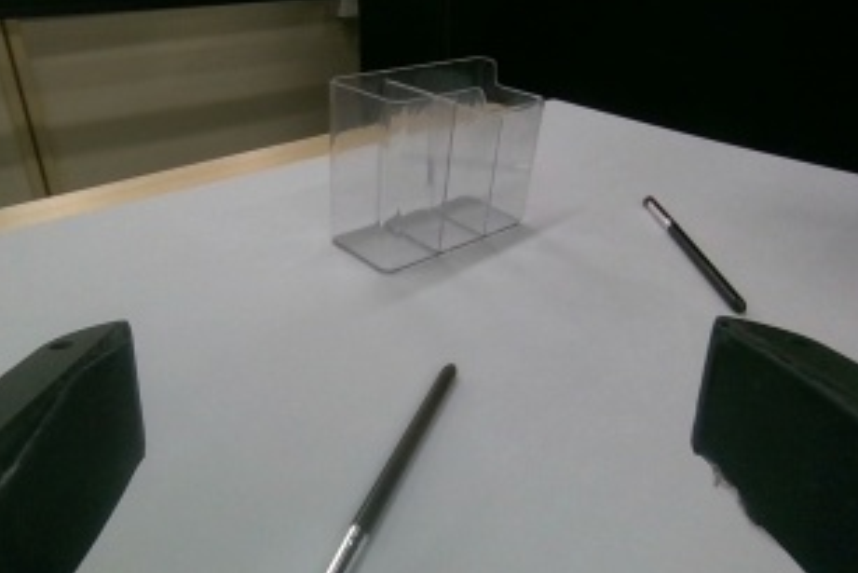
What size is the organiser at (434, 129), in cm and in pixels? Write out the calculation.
Actual span ≈ 12.3 cm
Edge pixels: (435, 62), (435, 252)
Apparent span = 252 - 62 = 190 px
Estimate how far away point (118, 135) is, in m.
1.471
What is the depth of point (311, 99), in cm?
178.9
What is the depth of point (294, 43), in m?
1.676
